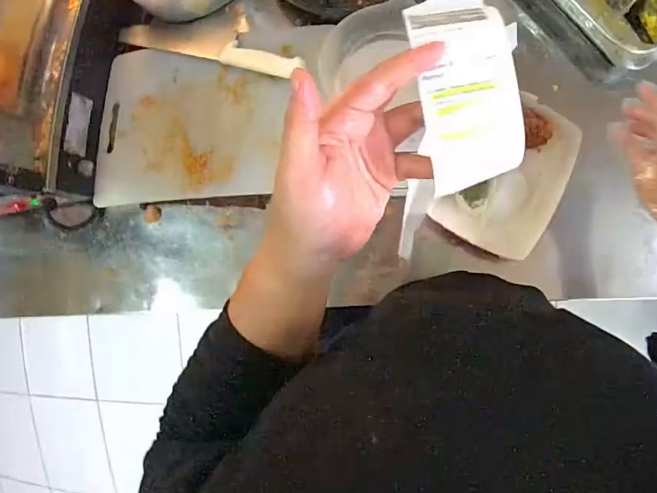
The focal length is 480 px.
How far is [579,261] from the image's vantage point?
71.3 cm

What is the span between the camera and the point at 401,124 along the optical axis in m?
0.301

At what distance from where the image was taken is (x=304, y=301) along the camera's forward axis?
0.949 ft

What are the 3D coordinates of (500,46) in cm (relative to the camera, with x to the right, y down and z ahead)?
(9.1, -11.9, 25.0)

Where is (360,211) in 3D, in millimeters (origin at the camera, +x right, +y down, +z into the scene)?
(19, -21, 285)

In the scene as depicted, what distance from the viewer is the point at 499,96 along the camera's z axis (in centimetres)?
25.3

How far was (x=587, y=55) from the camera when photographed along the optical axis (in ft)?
1.862

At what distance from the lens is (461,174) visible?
0.270 m

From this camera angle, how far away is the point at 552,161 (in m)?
0.509

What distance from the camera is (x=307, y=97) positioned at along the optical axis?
0.233 meters

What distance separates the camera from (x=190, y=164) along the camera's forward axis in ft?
2.060

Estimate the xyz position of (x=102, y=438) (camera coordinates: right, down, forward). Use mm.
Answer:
(-916, 673, 1604)
